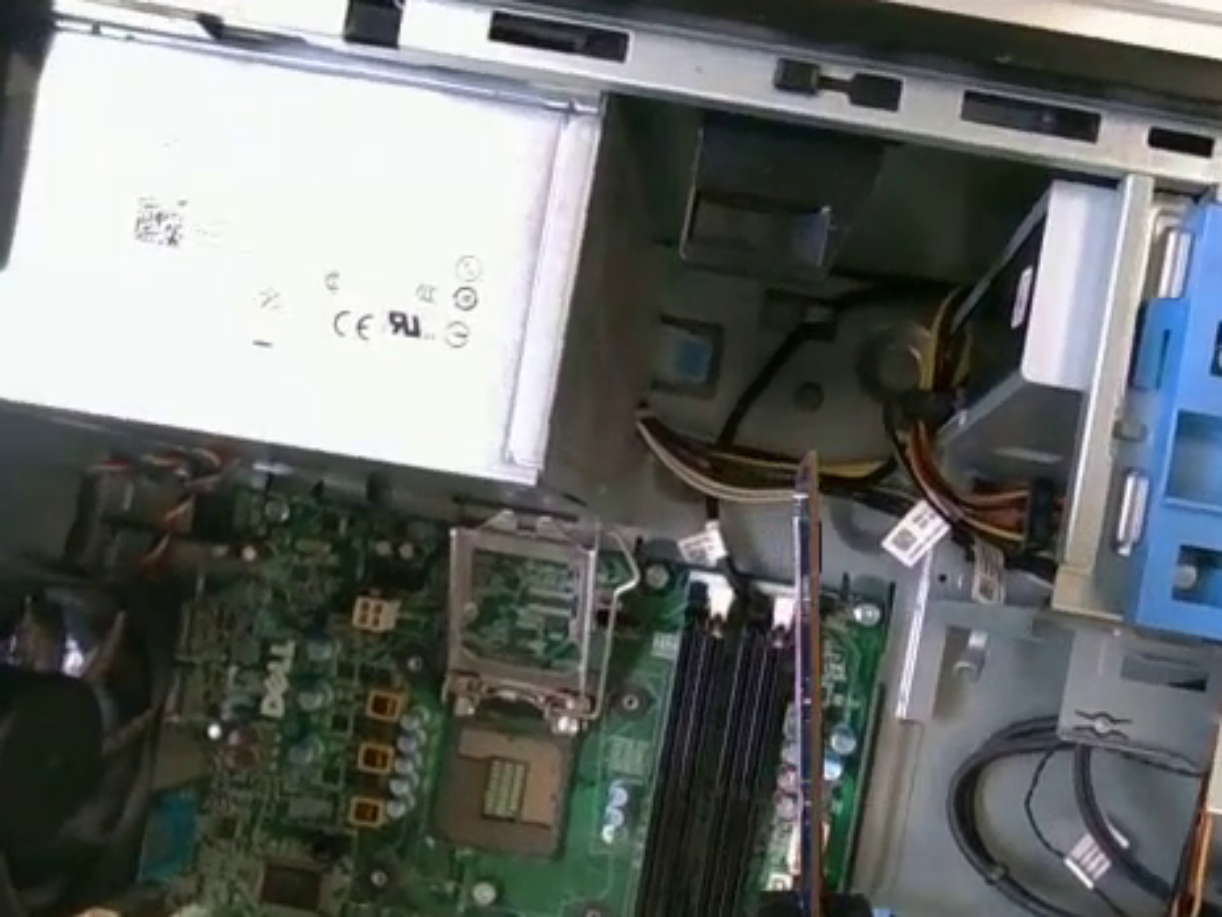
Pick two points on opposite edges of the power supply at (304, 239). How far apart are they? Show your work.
Real size ≈ 7.9 cm
Edge pixels: (272, 446), (333, 60)
Size in pixels = √((333 − 272)² + (446 − 60)²) = 391 px
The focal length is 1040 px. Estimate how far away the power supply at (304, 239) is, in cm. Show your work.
Depth = focal length × real size / size in pixels = 1040 × 7.9 / 391 = 21.0 cm
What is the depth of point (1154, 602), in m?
0.198
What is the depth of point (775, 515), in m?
0.361
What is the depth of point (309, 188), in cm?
21.0
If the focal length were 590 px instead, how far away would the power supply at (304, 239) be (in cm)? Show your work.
Depth = focal length × real size / size in pixels = 590 × 7.9 / 391 = 11.9 cm
